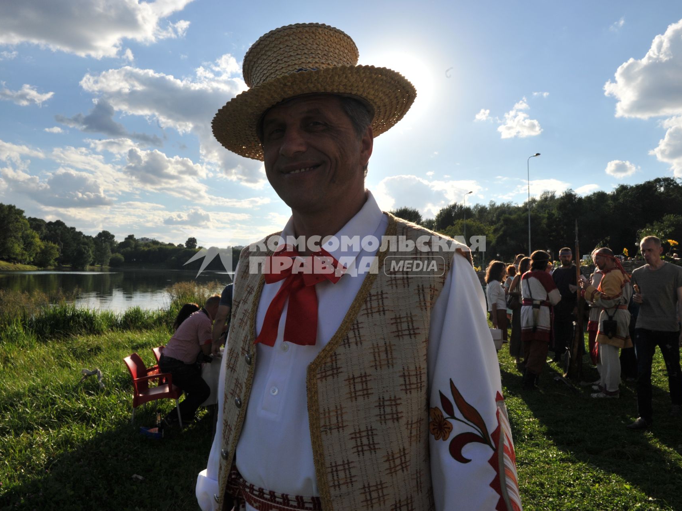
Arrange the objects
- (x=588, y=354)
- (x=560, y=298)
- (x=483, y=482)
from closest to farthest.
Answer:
(x=483, y=482), (x=560, y=298), (x=588, y=354)

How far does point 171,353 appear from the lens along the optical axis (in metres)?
4.95

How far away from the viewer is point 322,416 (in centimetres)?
108

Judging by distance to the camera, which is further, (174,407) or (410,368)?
(174,407)

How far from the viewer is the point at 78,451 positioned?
3.92 meters

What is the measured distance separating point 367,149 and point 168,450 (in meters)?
4.03

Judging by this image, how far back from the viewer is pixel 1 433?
4.39 meters

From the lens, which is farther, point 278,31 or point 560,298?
point 560,298

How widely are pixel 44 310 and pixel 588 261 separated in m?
18.0

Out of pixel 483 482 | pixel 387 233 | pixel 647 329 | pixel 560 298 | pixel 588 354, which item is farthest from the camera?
pixel 588 354

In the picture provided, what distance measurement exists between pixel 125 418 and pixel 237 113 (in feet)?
14.6

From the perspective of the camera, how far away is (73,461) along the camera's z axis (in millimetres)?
3744

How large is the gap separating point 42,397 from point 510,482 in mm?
5909

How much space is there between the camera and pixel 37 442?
13.4ft

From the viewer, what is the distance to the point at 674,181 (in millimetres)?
53366

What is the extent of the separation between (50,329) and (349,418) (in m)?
11.6

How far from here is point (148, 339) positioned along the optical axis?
368 inches

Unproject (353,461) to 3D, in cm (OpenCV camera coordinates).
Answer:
(3, 51, 106)

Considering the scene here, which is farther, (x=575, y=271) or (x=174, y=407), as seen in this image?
(x=575, y=271)

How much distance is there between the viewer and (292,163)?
4.49 ft

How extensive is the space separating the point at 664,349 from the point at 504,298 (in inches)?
94.8

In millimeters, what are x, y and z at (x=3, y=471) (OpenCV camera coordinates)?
(-2890, 1856, 3578)

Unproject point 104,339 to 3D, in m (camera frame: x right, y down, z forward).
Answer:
(-5.27, 1.88, 9.35)
